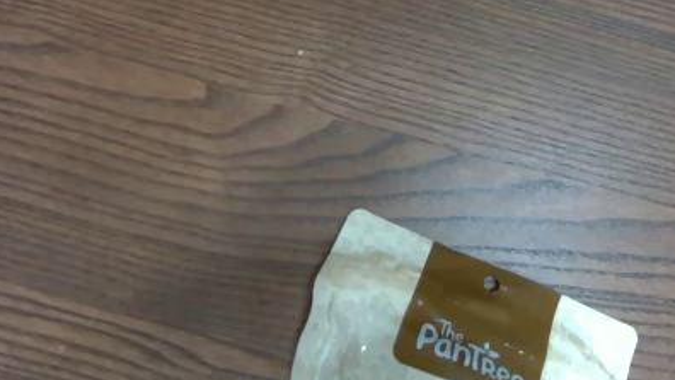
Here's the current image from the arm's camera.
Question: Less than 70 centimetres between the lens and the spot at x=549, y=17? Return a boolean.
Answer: true

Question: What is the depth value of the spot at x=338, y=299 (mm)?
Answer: 252 millimetres

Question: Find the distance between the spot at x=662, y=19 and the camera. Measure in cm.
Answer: 28.0 centimetres

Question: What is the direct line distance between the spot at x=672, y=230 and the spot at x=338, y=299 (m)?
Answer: 0.174 metres

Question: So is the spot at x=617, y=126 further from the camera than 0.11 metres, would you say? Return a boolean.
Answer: true

